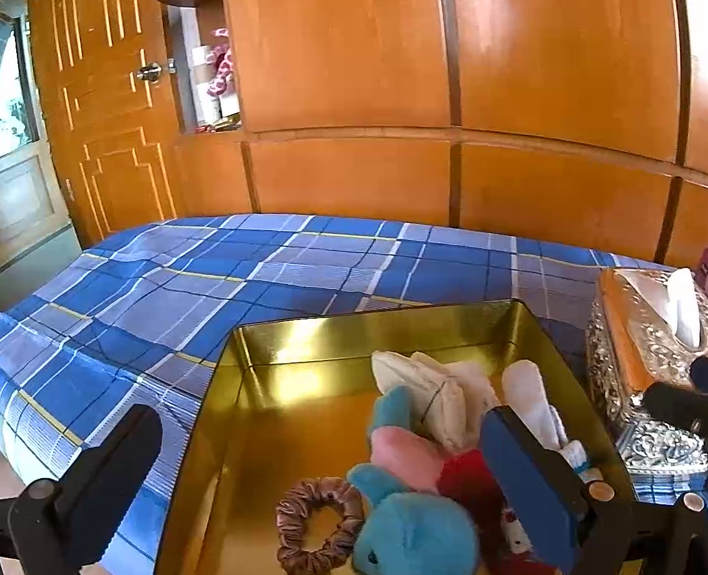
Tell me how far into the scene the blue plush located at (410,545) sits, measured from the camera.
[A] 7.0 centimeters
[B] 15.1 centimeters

[B]

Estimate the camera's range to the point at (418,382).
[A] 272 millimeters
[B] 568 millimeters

[A]

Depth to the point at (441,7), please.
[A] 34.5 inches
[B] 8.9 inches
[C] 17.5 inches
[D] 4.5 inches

[C]

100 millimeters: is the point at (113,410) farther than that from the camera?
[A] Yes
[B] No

[A]

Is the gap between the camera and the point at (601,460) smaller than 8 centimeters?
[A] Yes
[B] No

[B]

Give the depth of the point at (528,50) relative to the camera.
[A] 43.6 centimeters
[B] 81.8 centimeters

[A]

